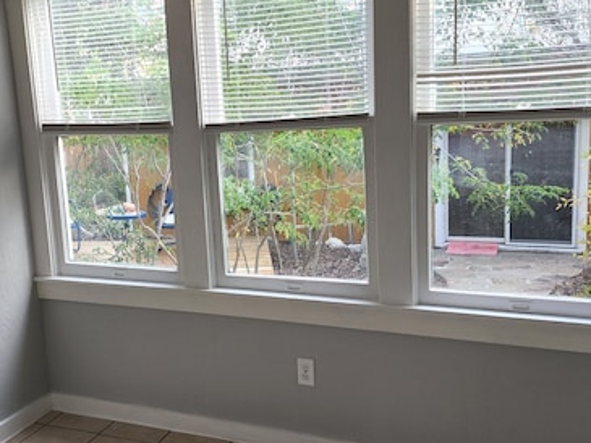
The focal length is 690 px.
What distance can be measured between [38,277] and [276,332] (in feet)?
3.95

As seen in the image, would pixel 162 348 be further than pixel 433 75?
Yes

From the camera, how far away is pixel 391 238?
261cm

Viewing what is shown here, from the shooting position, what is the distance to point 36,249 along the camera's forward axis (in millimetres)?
3173

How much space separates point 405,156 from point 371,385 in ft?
2.99

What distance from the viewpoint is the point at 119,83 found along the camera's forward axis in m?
2.92

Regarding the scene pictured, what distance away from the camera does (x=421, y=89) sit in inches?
98.2

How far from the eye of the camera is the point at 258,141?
9.16ft

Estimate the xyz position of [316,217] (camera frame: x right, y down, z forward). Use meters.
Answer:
(0.08, -0.02, 2.77)

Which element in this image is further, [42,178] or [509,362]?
[42,178]

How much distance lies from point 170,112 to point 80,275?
933mm

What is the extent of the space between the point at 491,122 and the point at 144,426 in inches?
78.8

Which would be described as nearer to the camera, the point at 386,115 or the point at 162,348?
the point at 386,115

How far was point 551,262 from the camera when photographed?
8.21 feet

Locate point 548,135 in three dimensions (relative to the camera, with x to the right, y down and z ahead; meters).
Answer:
(0.84, -0.29, 2.41)

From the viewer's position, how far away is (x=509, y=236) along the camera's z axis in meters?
2.53

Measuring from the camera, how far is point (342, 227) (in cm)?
274

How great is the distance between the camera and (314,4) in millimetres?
2573

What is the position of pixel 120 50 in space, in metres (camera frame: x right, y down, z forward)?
(-0.74, -0.73, 2.89)

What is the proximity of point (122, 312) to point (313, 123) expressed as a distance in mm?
1249

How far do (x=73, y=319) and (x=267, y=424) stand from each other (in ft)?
3.45
